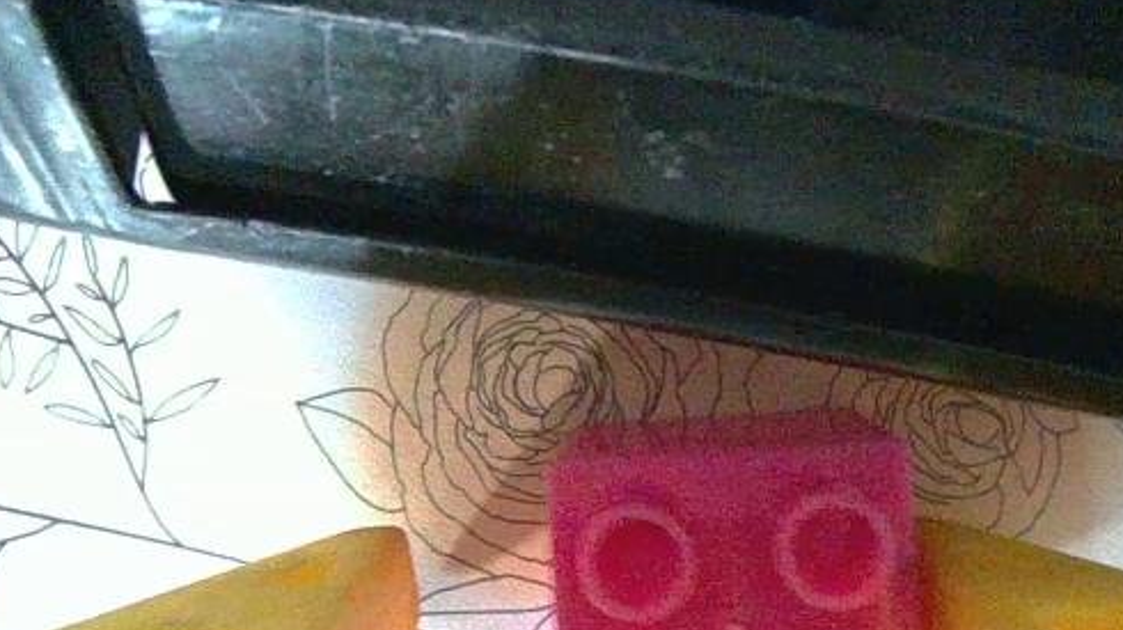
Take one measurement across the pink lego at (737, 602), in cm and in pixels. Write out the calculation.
Actual size ≈ 3.1 cm
Edges: (561, 615), (920, 590)
Apparent size = sqrt((920 - 561)^2 + (615 - 590)^2) = 360 px
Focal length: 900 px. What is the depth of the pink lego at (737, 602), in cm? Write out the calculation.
Distance from the camera = focal length * actual size / apparent size = 900 * 3.1 / 360 = 7.8 cm
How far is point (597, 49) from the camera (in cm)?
5.3
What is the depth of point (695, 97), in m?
0.054
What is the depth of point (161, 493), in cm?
9.8
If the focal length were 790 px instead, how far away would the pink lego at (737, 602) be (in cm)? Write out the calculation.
Distance from the camera = focal length * actual size / apparent size = 790 * 3.1 / 360 = 6.8 cm
